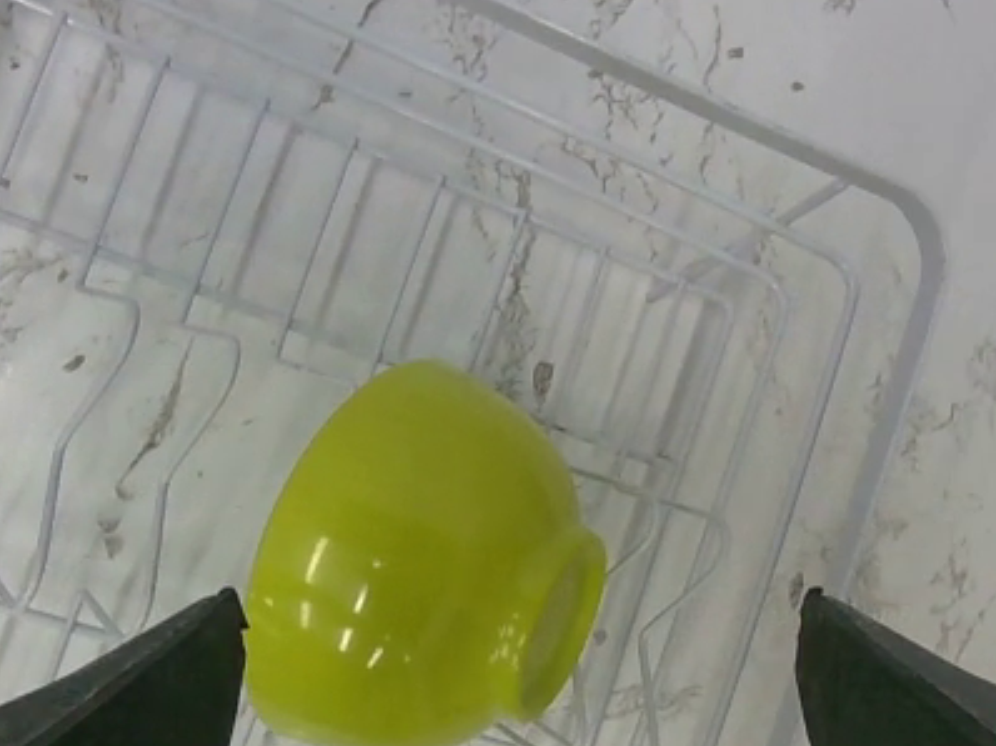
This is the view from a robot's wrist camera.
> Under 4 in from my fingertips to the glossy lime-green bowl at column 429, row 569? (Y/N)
Y
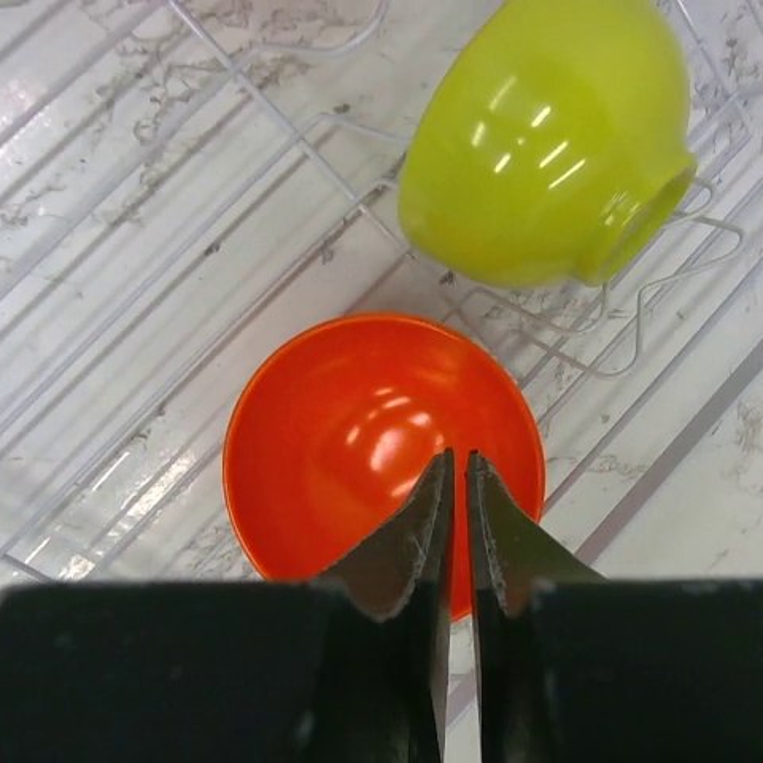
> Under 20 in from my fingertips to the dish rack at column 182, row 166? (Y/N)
Y
